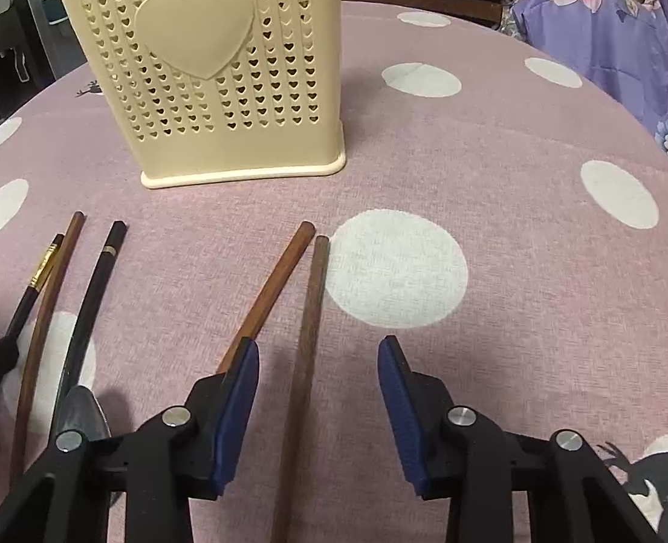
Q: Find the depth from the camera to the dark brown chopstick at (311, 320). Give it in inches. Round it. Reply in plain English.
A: That's 6 inches.
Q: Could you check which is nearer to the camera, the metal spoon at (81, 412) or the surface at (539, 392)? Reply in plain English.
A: The metal spoon at (81, 412) is the nearer one.
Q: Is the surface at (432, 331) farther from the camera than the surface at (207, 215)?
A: Nope
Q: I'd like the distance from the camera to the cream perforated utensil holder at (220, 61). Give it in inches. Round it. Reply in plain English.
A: I'd estimate 6 inches.
